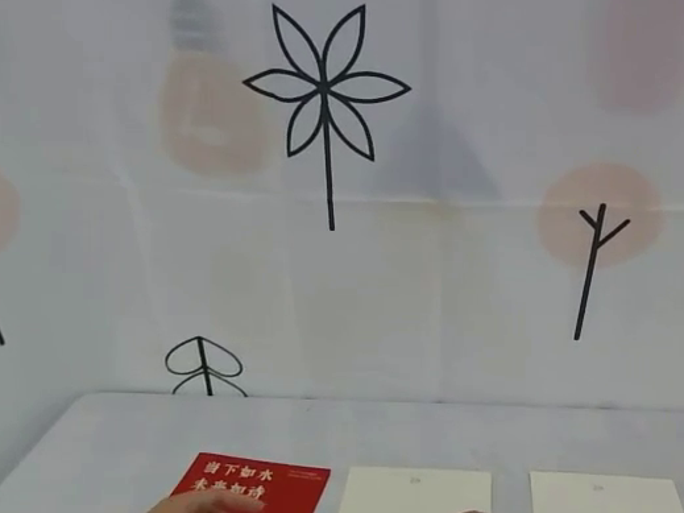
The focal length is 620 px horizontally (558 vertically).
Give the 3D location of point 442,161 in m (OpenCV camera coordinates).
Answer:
(0.092, -0.097, 0.563)

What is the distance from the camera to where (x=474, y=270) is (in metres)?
0.614

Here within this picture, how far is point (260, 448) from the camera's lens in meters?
0.664

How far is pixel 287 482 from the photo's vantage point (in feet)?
2.010

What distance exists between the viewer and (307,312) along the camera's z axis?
67.4 centimetres

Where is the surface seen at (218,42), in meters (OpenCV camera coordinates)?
(-0.101, -0.199, 0.555)

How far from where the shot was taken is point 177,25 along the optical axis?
1.822 ft

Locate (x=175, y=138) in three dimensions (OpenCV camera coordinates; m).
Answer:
(-0.149, -0.119, 0.606)

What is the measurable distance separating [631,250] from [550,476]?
0.263m

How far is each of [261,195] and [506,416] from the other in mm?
380

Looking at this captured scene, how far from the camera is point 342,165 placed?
582 millimetres

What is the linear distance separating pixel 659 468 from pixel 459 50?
48.7cm

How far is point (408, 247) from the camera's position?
0.615 meters

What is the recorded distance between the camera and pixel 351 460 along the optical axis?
0.634m

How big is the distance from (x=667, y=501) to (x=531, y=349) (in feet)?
0.691

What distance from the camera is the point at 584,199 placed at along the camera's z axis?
0.555 metres
